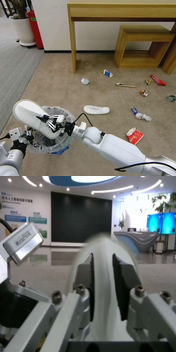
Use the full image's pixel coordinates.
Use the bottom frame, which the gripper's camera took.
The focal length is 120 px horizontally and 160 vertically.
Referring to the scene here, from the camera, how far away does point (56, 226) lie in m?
5.439

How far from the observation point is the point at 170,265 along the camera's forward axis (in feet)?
9.624

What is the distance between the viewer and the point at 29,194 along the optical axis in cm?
526.1

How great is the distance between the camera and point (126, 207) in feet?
18.158

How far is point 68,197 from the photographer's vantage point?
213.54 inches

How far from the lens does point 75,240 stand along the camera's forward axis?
18.012 feet

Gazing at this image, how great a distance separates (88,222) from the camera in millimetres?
5544

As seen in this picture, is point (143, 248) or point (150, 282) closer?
point (150, 282)

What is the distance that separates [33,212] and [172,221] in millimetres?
6219

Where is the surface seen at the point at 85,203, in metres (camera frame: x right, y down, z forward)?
(-0.127, -2.129, 5.461)

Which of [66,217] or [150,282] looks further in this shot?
[66,217]

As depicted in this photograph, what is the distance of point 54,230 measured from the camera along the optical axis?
542.0 cm

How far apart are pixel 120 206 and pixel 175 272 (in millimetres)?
4043

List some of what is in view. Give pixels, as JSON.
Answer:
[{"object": "white slipper", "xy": [104, 256]}]

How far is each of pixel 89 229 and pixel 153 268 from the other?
3574 mm

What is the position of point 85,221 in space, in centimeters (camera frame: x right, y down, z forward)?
(-10.5, -148.3, 551.7)

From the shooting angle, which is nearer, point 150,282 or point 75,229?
point 150,282

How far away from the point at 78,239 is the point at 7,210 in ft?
10.149
